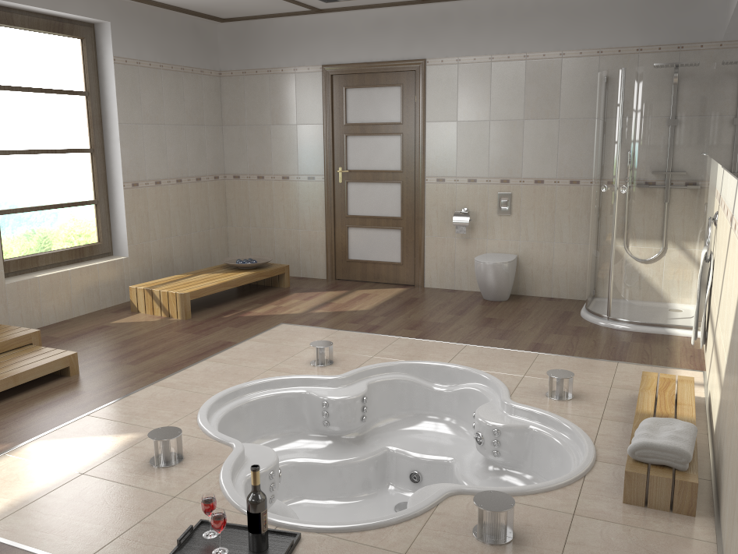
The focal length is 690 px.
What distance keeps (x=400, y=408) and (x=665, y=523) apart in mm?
2028

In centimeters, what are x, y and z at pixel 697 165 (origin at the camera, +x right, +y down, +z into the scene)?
(227, -77, 479)

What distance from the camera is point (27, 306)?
5.27 metres

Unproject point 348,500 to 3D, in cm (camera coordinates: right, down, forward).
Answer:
(-12, 129, 399)

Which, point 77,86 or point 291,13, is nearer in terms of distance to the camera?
point 77,86

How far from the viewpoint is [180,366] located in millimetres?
4427

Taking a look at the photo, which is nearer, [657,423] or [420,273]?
[657,423]

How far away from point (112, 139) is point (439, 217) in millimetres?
3018

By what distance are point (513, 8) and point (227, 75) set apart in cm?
300

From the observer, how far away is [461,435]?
13.9 ft

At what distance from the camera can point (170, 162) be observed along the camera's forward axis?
6628 millimetres

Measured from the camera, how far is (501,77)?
6068 millimetres

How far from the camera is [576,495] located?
2.79m

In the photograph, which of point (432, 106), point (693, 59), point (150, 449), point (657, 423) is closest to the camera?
point (657, 423)

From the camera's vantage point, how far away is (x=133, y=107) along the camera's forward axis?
20.1ft

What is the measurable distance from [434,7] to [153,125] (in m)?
2.78

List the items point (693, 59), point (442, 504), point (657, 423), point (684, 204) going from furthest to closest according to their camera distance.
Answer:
point (693, 59)
point (684, 204)
point (657, 423)
point (442, 504)

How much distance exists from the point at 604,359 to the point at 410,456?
145cm

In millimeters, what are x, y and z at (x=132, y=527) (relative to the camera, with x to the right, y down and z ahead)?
(-885, 938, 2587)

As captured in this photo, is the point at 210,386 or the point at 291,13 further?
the point at 291,13

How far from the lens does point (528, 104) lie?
6.02 metres

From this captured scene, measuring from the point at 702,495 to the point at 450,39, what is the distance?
15.1 ft

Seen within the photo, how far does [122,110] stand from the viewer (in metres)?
6.02
